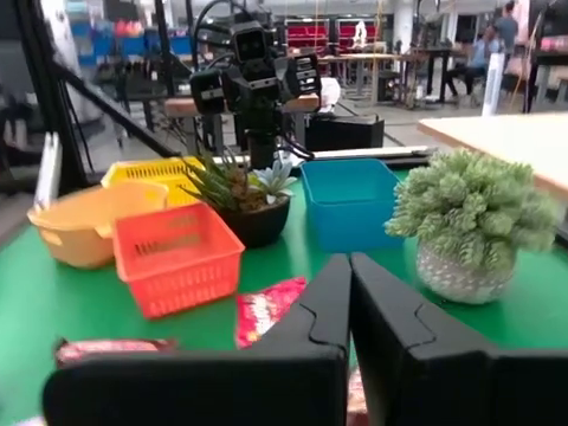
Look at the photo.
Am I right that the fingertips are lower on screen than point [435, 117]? Yes
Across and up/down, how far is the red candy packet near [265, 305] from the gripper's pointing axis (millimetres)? Left by 51 mm, down by 155 mm
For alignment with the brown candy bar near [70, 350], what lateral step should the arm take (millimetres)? Left by 202 mm
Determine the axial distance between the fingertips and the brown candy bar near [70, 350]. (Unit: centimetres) 15.1 cm
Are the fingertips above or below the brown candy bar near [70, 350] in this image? Above
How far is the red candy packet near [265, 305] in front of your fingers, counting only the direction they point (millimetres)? 212 mm
